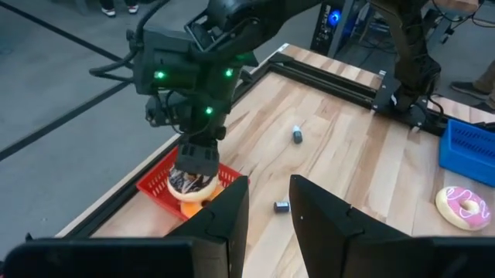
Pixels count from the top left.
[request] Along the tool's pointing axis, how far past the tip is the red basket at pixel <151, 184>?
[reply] Approximately 278mm.
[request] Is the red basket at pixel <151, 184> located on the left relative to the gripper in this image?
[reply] Yes.
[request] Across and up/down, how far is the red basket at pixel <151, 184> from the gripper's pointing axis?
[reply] Left 177mm / down 159mm.
